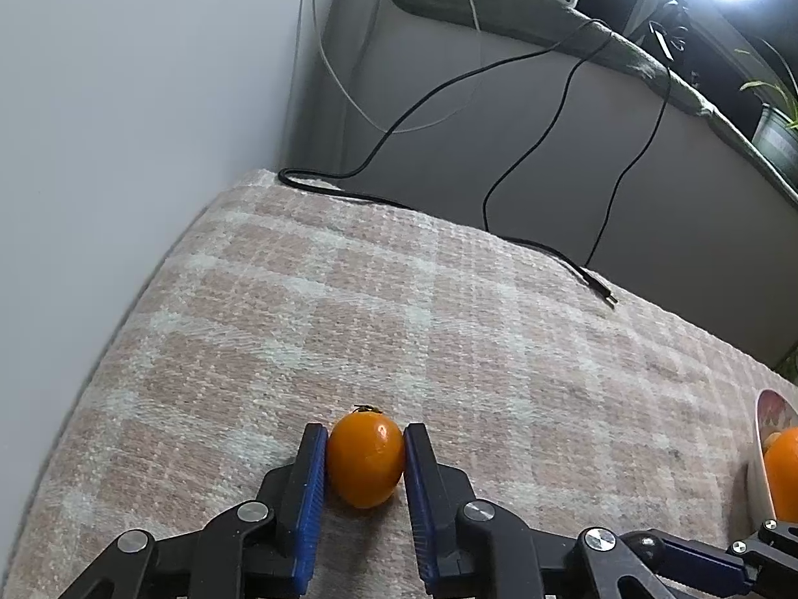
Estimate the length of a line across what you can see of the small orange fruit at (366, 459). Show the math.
Physical size ≈ 3.2 cm
Edges: (366, 405), (366, 509)
Size in the image = 509 - 405 = 104 px
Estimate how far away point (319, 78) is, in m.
0.385
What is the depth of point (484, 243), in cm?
23.4
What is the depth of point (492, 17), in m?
0.314
